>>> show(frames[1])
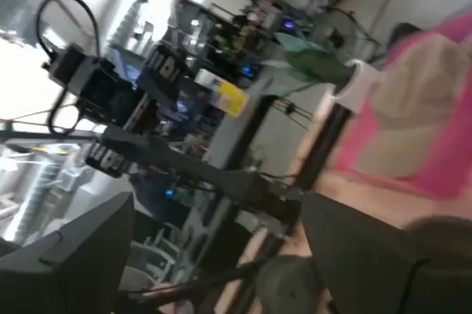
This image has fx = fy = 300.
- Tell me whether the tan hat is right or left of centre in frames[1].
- right
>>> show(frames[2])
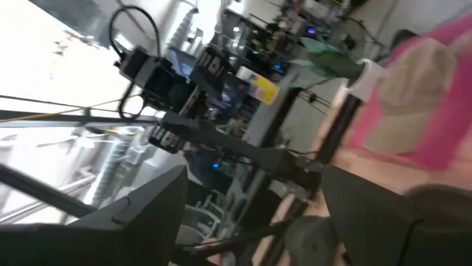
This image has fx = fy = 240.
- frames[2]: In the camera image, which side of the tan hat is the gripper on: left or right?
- left
